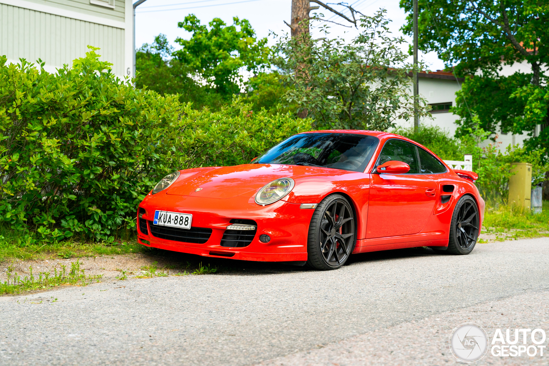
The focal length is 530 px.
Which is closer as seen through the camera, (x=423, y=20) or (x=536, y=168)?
(x=536, y=168)

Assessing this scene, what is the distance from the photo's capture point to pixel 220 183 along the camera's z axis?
17.1 ft

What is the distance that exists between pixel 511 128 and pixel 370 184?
1851 cm

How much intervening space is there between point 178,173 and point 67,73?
1671mm

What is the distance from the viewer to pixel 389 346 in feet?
8.98

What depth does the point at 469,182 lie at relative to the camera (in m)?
7.13

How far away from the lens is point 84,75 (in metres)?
5.95

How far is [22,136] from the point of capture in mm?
5352

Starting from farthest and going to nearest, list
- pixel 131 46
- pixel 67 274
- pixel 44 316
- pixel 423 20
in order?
1. pixel 423 20
2. pixel 131 46
3. pixel 67 274
4. pixel 44 316

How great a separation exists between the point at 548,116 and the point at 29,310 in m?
21.5

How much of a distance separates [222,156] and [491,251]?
3935mm

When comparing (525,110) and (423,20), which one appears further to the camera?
(423,20)

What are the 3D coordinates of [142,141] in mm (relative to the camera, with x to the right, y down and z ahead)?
(-1467, -458, 5926)

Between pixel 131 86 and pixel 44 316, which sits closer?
pixel 44 316

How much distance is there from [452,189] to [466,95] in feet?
57.9

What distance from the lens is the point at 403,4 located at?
78.8ft

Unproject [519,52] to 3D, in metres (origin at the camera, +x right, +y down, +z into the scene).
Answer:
(9.64, -5.14, 21.02)

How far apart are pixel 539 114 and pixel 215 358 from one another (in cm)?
1931

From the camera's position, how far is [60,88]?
17.6 ft

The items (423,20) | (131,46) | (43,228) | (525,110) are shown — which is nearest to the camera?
(43,228)

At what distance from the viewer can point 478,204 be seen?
7133 millimetres

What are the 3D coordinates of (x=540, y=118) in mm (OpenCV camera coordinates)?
(9487, -2313, 19047)

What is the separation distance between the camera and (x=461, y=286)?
14.5 feet
